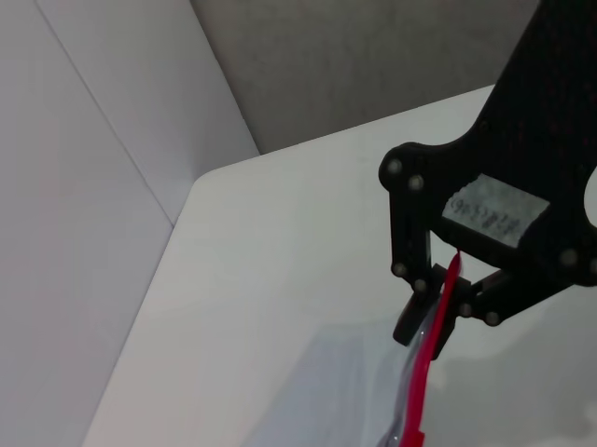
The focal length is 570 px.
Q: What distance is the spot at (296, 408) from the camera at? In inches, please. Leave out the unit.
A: 15.8
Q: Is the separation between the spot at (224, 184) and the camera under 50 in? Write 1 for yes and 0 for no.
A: 1
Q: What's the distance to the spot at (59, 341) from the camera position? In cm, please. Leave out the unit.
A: 46.5
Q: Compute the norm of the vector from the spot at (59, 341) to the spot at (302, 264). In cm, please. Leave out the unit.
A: 21.3
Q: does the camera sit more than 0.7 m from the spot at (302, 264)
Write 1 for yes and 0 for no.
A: 0
